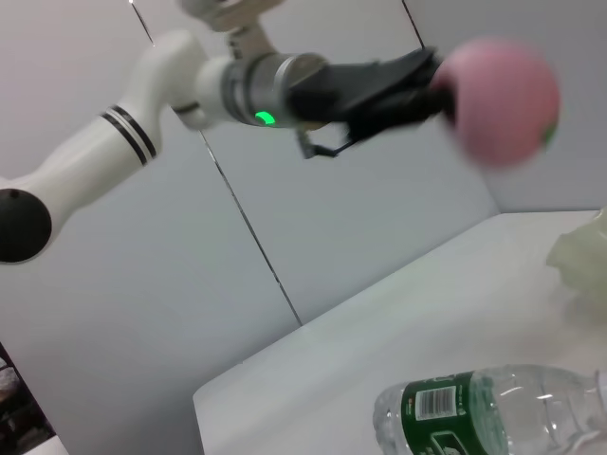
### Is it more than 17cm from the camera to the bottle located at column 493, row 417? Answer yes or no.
yes

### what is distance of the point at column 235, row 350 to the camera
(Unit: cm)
92.0cm

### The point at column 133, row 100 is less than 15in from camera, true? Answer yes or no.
no

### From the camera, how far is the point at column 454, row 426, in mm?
392mm

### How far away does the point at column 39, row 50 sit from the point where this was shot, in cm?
82.6cm

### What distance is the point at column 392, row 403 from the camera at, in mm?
437mm

